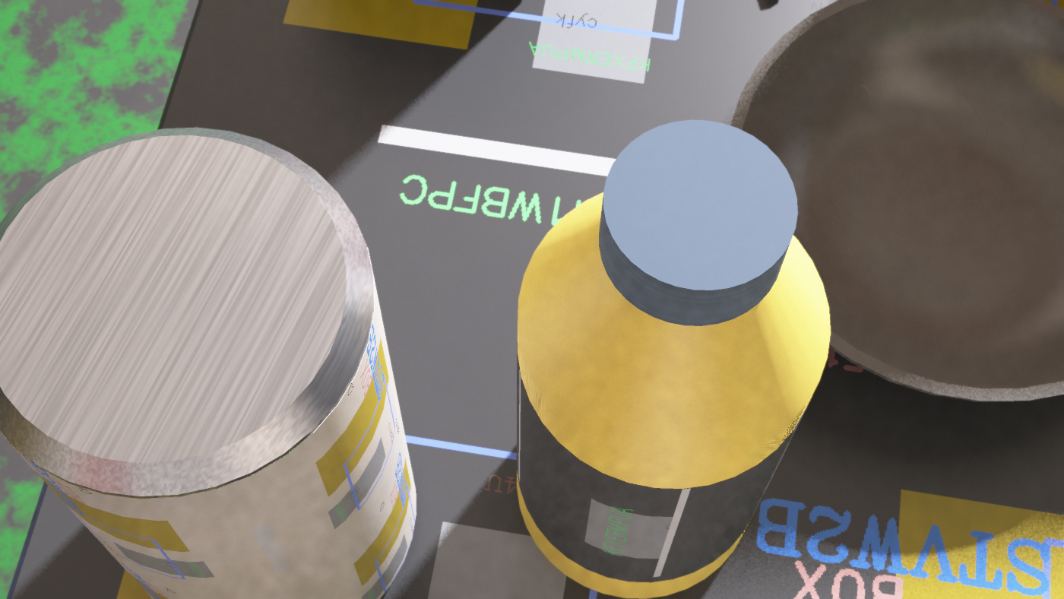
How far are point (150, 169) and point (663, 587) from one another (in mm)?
153

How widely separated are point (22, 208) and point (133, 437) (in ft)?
0.150

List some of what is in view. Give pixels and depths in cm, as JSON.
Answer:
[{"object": "bottle", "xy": [664, 360], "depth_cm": 23.8}, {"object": "can", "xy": [207, 369], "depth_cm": 22.8}]

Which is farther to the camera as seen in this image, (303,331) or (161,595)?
(161,595)

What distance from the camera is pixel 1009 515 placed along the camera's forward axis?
1.135 feet

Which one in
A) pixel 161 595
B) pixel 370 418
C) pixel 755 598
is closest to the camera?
pixel 370 418

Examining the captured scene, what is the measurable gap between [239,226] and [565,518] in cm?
10.1

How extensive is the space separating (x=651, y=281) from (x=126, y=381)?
83 millimetres

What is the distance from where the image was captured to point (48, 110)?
51.76 inches

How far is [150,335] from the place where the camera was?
0.230 m

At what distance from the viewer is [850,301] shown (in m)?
0.363

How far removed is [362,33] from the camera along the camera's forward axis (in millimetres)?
403

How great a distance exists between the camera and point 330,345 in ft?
0.755

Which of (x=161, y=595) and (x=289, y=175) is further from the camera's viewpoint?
(x=161, y=595)

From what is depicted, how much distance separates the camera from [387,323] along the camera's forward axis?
1.200 feet

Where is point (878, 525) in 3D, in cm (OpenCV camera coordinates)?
(8.2, 5.3, 34.5)

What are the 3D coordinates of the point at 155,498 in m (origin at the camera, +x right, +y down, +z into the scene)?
(-0.058, 0.030, 0.224)

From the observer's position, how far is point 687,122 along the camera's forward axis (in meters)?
0.232
